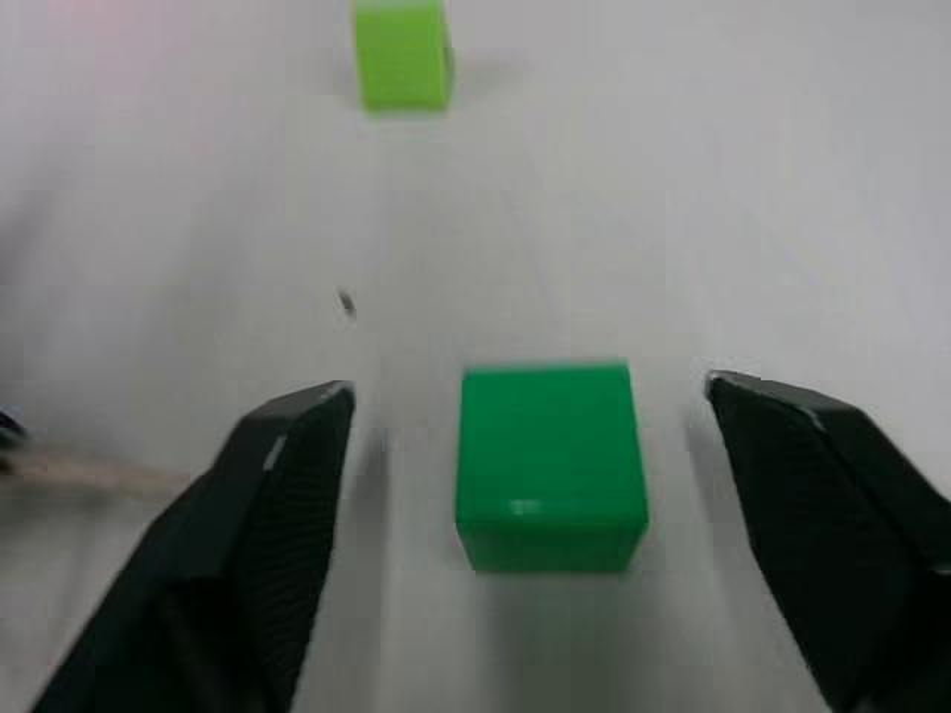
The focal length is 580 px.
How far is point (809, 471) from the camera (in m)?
0.074
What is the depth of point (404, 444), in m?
0.128
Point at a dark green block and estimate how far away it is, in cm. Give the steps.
Position in the image: (550, 465)
Endpoints: (456, 467), (642, 467)
Span in pixels = 642 - 456 = 186 px
Actual span ≈ 2.9 cm
Depth = focal length * actual span / span in pixels = 580 * 2.9 / 186 = 9.0 cm
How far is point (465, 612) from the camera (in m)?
0.107
